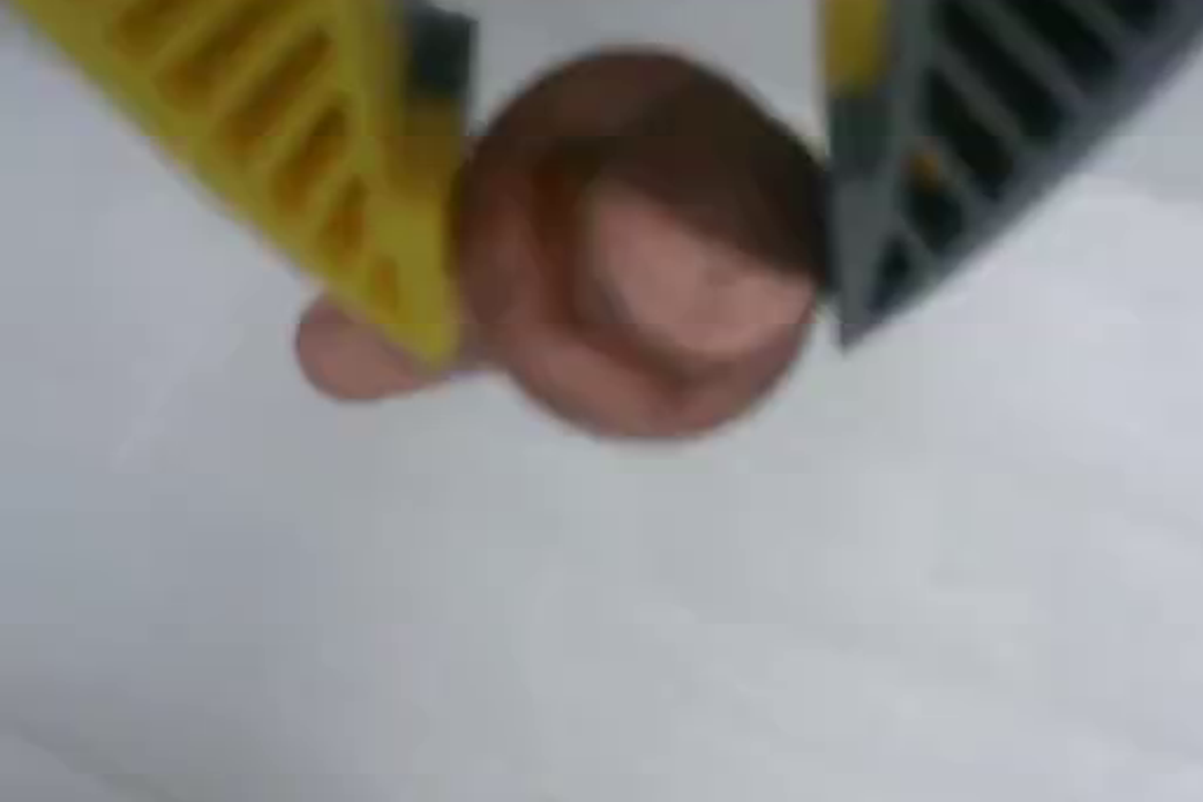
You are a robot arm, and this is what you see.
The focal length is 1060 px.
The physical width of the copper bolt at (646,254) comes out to 3 cm.
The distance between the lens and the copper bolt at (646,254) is 9 cm.
